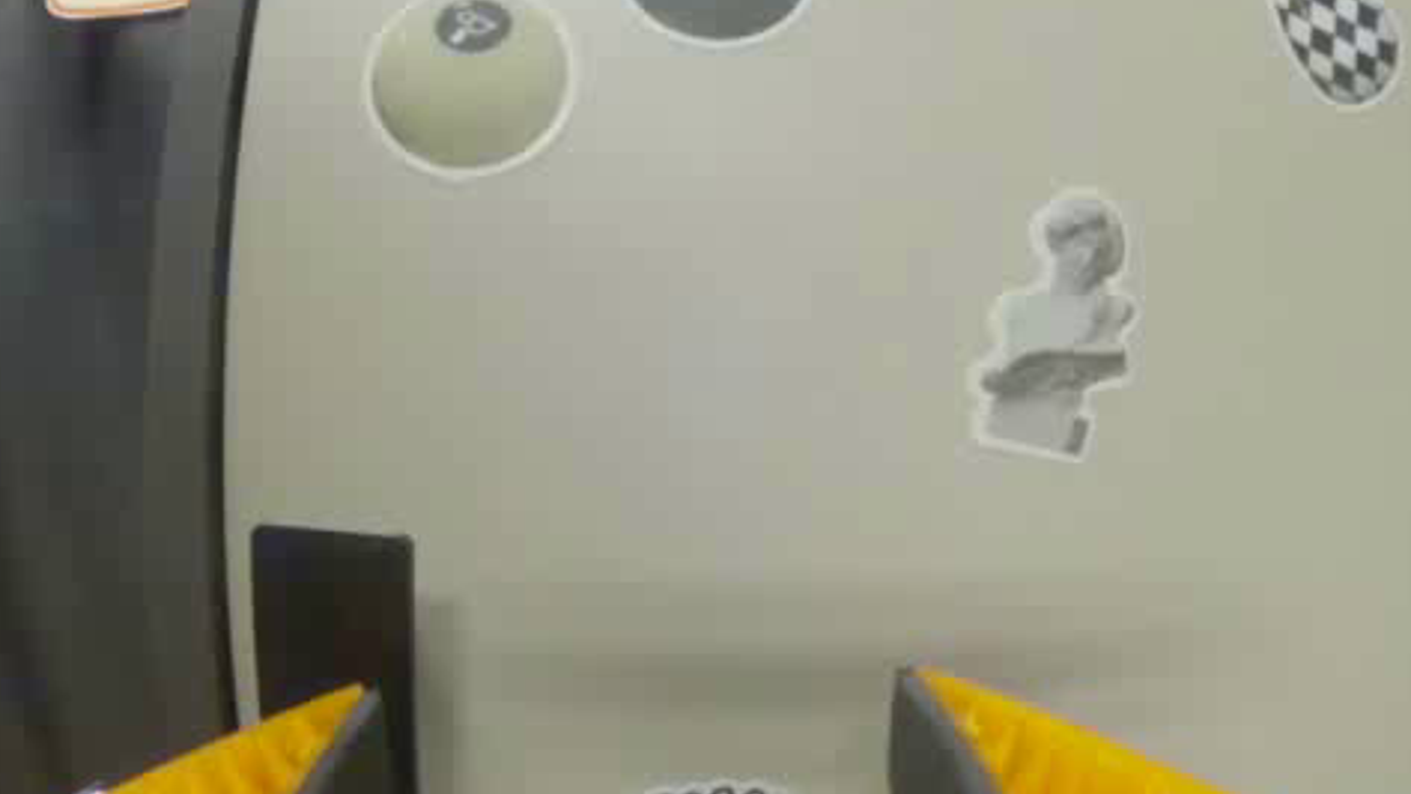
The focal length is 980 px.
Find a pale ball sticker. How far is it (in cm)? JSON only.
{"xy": [472, 79], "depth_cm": 17.5}
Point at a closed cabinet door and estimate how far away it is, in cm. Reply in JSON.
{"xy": [860, 392], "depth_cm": 17.2}
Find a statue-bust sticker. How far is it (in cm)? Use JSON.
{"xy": [1060, 326], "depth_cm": 17.6}
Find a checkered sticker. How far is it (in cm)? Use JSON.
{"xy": [1334, 31], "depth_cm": 18.8}
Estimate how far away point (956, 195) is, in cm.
17.7
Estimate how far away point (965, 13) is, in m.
0.181
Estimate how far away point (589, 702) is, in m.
0.162
